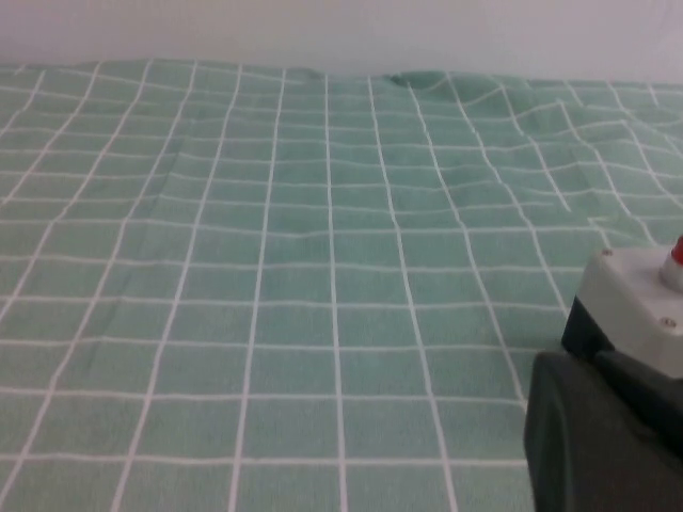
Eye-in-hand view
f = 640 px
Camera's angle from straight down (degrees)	56
